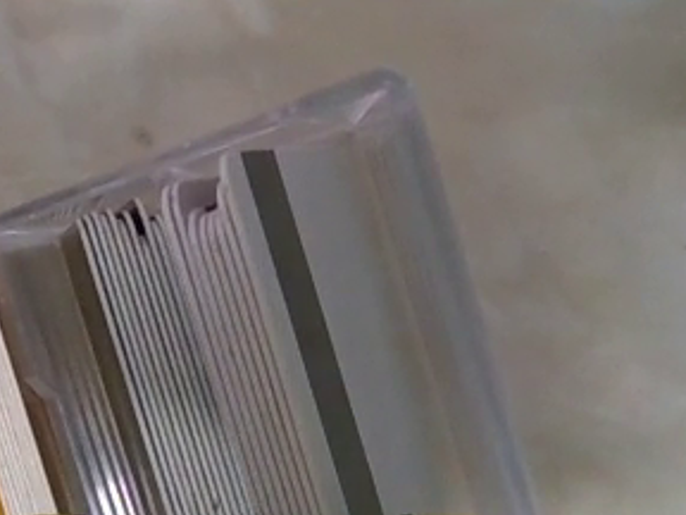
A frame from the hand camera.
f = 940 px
- Quick one: depth of the point at <372, 82>?
- It's 16.3 cm away.
- Need to know the nearer one: the point at <534, 442> or the point at <410, 504>.
- That would be the point at <410, 504>.
- At what distance from the camera does the point at <72, 5> appear?
- Around 17.6 cm.
- Kindly provide the distance between the point at <522, 165> and the point at <410, 504>.
- 6.2 cm or so.
